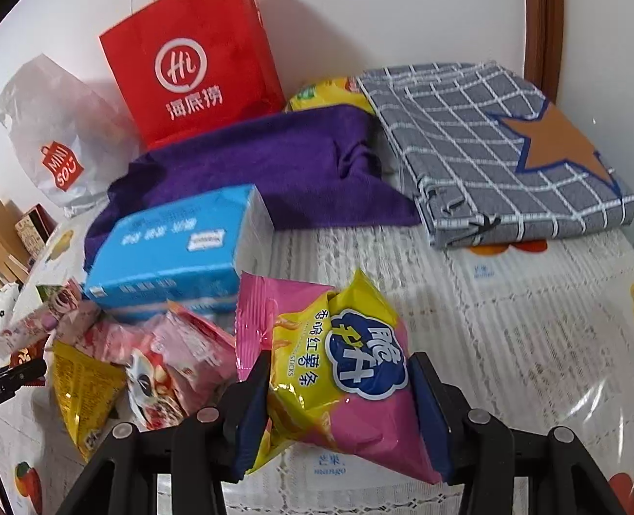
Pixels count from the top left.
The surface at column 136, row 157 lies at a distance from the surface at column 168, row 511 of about 508 millimetres.
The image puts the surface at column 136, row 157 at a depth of 435 millimetres.
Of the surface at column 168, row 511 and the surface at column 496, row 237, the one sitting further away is the surface at column 496, row 237.
